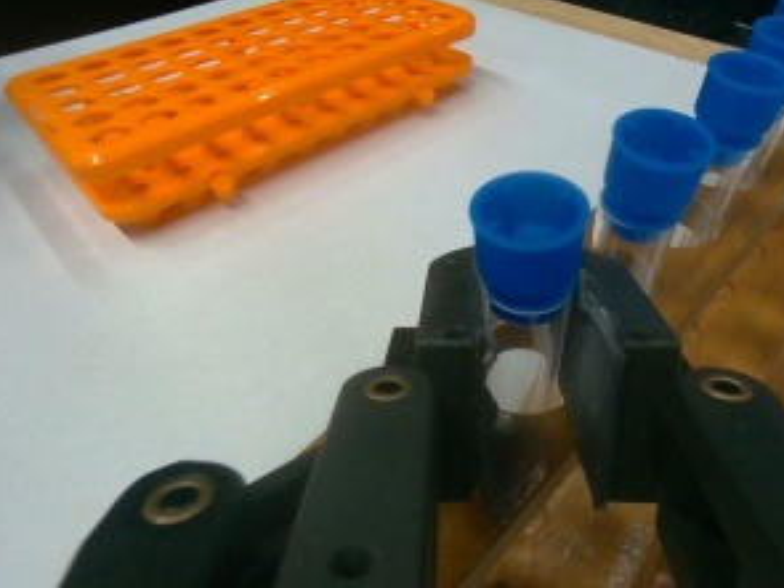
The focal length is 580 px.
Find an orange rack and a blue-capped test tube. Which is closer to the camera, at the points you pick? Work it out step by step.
Orange rack: pixel (168, 115), depth ≈ 27.8 cm
Blue-capped test tube: pixel (530, 208), depth ≈ 7.7 cm
Comparison: 7.7 < 27.8
Closer: blue-capped test tube
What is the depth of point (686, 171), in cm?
8.8
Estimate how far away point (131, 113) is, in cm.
27.3
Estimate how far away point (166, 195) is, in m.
0.273
